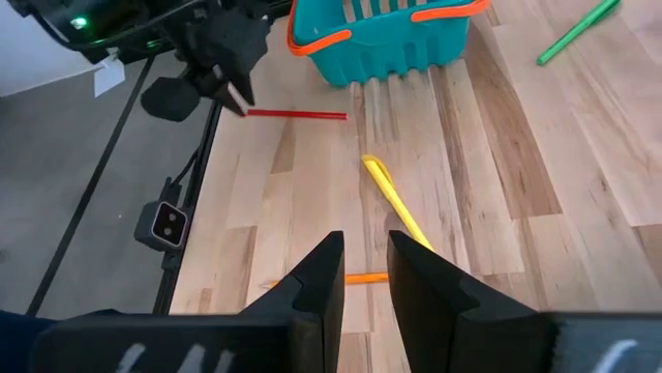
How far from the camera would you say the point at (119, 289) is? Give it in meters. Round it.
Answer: 1.47 m.
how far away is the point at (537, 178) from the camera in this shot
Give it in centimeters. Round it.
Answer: 32 cm.
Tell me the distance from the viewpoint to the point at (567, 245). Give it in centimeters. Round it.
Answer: 29 cm.
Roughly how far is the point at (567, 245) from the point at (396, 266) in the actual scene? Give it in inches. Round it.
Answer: 10 in.
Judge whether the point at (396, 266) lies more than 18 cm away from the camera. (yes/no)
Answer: No.
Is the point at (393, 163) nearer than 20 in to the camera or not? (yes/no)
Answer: Yes.
